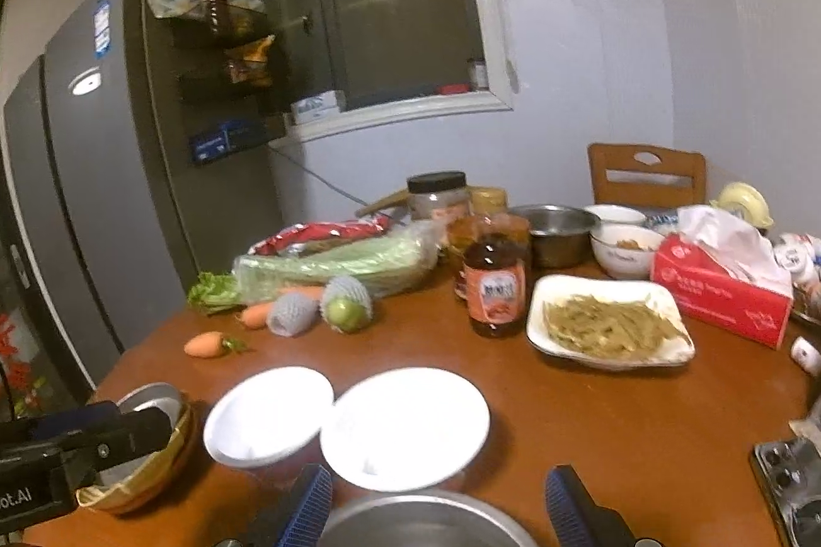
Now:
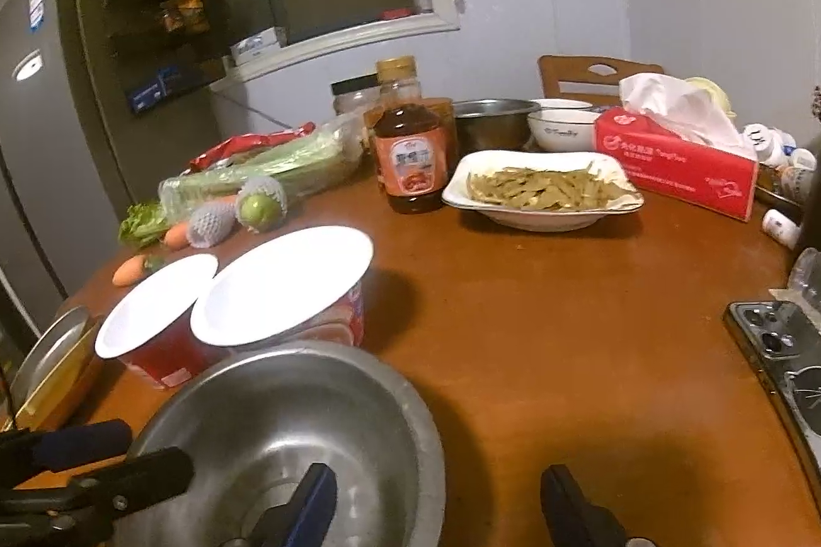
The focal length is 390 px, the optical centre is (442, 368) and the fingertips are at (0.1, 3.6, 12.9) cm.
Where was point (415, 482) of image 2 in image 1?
out of view
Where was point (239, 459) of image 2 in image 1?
out of view
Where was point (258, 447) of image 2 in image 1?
out of view
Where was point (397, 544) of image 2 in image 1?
out of view
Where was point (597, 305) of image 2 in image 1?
[652, 449]
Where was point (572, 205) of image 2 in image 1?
[634, 347]
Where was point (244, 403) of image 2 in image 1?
[380, 534]
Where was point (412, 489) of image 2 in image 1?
out of view
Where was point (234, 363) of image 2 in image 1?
[374, 502]
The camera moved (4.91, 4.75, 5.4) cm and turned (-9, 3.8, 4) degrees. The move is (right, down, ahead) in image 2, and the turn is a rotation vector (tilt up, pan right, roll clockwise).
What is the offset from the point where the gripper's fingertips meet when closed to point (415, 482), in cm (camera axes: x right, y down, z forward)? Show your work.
Match in image 1: out of view, so can't triangulate
Depth by eye ~ 12.1 cm
Right of the camera = (x - centre x) * depth / focal length = (415 - 442) * 12.1 / 390 = -0.8 cm
Down from the camera = (y - centre y) * depth / focal length = (482 - 368) * 12.1 / 390 = 3.5 cm
From the fingertips = (right, down, depth) - fingertips = (-0.8, 3.5, 12.1) - (0.1, 3.6, 12.9) = (-0.9, -0.1, -0.8) cm
Between the fingers? yes
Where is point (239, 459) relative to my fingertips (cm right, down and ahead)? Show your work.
Match in image 1: out of view, so can't triangulate
Depth by eye ~ 16.8 cm
Right of the camera ~ -9.9 cm
Down from the camera ~ 4.4 cm
From the fingertips = (right, down, depth) - fingertips = (-9.9, 4.4, 16.8) - (0.1, 3.6, 12.9) = (-10.0, 0.8, 3.9) cm
Between the fingers? no
